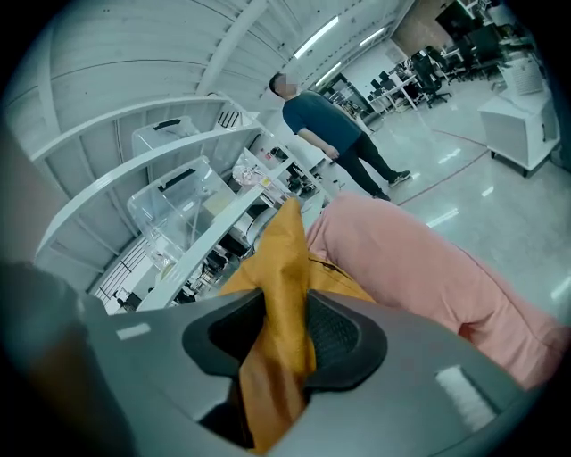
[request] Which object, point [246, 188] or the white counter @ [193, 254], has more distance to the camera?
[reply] point [246, 188]
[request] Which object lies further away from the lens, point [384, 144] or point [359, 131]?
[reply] point [384, 144]
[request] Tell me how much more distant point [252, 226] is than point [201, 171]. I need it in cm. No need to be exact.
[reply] 49
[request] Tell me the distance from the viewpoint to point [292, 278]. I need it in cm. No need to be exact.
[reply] 11
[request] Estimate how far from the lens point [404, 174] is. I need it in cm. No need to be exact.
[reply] 122
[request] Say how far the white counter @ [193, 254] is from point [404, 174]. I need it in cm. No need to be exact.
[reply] 200
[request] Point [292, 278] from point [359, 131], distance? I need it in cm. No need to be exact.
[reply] 142
